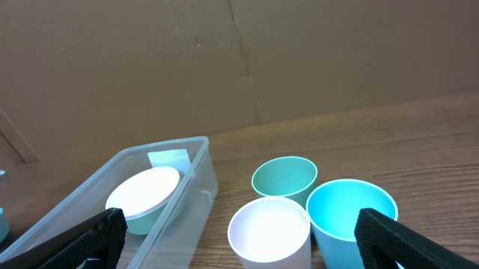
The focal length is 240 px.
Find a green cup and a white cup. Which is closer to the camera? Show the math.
Green cup: pixel (285, 176), depth ≈ 32.6 cm
White cup: pixel (270, 224), depth ≈ 23.7 cm
Depths: 23.7 < 32.6
Closer: white cup
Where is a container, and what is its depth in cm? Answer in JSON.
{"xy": [162, 249], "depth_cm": 24.7}
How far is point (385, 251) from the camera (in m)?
0.077
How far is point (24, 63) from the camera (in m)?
0.686
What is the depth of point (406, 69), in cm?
52.2
